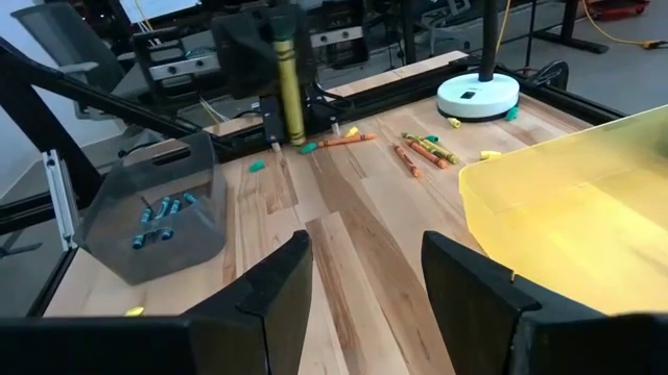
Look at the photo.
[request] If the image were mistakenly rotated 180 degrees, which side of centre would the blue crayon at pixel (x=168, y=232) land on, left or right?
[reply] right
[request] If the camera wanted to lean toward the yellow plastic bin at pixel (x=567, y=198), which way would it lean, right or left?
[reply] right
